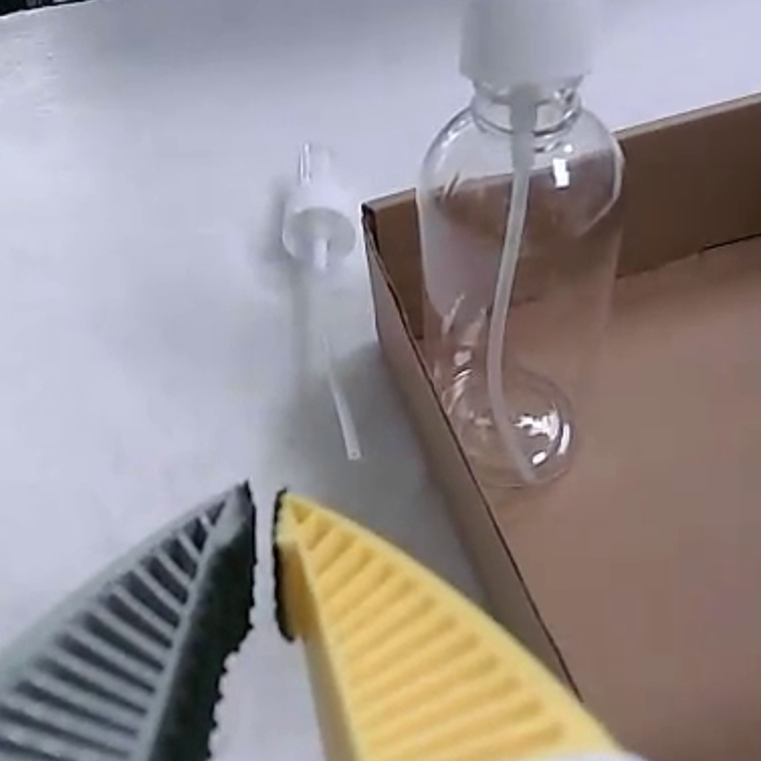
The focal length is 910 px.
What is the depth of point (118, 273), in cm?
30.1
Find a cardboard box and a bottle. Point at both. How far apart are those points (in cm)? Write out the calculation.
Cardboard box: pixel (737, 574), depth ≈ 20.8 cm
Bottle: pixel (523, 174), depth ≈ 16.8 cm
Difference in the image plane ≈ 10.2 cm
Depth difference = 20.8 - 16.8 = 4.0 cm
Total distance = √(difference in the image plane² + depth difference²) = √(10.2² + 4.0²) = 11.0 cm
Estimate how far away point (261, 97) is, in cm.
35.8
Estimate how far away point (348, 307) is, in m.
0.279
